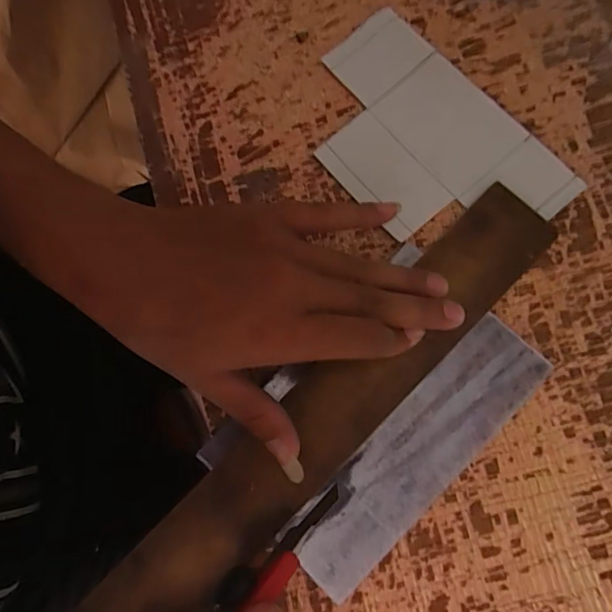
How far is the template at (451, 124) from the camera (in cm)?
29.7
